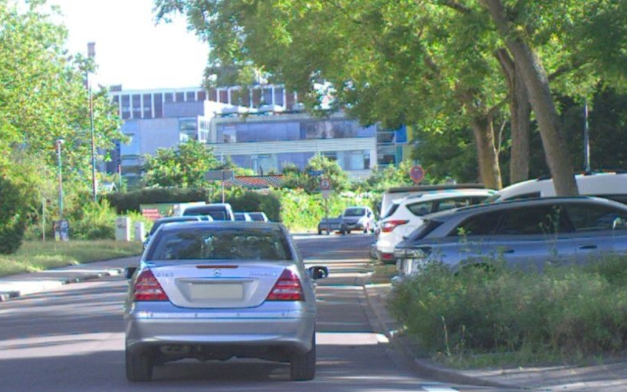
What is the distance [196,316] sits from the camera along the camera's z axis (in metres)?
22.5

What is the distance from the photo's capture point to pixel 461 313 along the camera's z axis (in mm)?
27191

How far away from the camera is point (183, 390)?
22907 mm

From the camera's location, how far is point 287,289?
74.1 ft

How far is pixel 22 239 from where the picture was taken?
79.7 m

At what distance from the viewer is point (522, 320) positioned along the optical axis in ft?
85.8

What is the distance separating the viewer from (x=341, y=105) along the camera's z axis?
7117cm

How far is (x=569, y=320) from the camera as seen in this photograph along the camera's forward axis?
25.4m

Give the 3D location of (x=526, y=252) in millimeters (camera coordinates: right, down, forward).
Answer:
(2353, 619, 29750)

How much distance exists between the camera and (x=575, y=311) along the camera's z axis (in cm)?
2560

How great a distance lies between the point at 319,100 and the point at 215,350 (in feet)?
163

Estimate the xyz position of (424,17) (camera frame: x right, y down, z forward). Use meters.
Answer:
(2.26, -3.61, 55.12)

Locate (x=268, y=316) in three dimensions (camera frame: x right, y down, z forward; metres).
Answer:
(-0.38, 1.00, 22.52)
